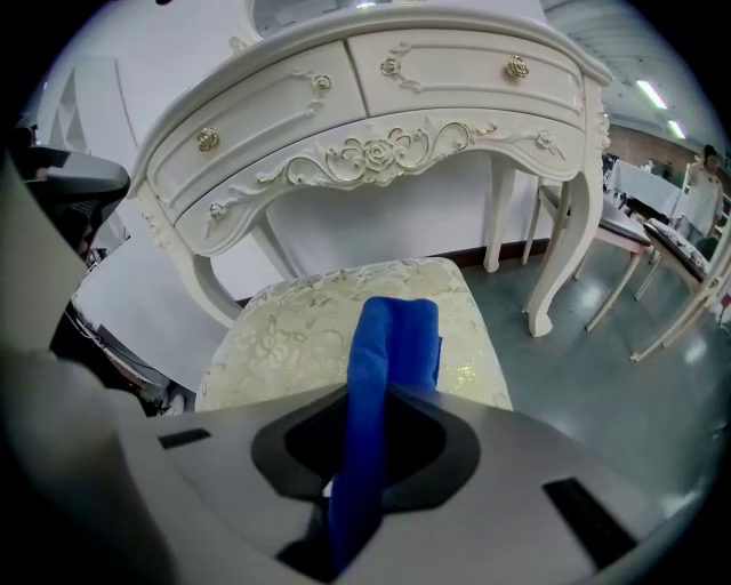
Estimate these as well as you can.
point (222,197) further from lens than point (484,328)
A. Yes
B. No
A
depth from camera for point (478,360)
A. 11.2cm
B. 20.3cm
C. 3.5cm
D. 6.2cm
A
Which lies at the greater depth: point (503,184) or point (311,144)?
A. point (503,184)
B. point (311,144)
A
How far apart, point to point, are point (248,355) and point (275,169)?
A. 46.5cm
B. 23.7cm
B
